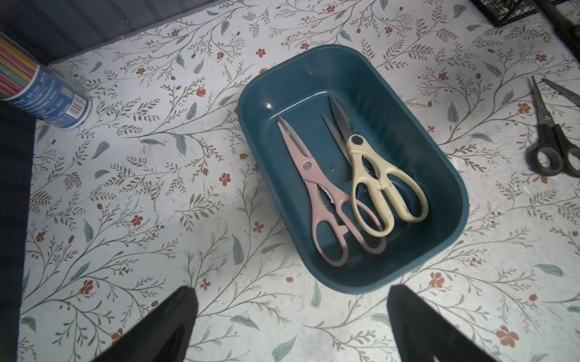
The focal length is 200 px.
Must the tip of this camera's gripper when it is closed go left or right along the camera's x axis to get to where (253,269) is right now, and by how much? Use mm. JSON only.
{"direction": "left", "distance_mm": 43}

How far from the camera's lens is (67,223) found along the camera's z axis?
282 mm

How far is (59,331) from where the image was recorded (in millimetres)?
241

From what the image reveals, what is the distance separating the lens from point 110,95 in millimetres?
344

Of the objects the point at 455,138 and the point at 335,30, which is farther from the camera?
the point at 335,30

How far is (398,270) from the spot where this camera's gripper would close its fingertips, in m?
0.119

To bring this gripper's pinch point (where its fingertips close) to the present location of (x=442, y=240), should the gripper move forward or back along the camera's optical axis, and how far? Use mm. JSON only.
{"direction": "forward", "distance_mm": 79}

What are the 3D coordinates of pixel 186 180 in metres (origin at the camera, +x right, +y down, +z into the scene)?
(-0.144, 0.001, 0.285)

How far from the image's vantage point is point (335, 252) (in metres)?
0.233

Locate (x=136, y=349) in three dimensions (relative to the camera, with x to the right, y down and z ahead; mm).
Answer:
(-46, 48, 61)

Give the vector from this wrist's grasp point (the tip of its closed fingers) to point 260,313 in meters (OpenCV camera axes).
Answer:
(-0.033, 0.090, 0.133)

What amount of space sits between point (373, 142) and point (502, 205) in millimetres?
161

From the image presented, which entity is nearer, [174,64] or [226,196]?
[226,196]

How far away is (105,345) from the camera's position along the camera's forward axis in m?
0.232

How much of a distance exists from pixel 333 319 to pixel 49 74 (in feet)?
1.572

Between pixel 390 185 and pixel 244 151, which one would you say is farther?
pixel 244 151

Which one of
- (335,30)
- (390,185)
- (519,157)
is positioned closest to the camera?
(390,185)

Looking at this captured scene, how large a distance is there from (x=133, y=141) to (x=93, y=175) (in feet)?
0.234

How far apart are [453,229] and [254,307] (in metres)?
0.213

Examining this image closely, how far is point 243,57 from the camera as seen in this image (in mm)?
343

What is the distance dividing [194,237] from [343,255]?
186 millimetres

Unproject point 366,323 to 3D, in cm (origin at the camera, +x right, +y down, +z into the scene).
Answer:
(8.2, 14.4, 21.6)

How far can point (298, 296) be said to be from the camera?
0.229 m

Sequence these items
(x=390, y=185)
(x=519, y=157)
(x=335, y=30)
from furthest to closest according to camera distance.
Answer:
(x=335, y=30), (x=519, y=157), (x=390, y=185)

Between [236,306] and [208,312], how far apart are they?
0.034m

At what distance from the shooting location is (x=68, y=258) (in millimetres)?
267

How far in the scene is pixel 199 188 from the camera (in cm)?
28.0
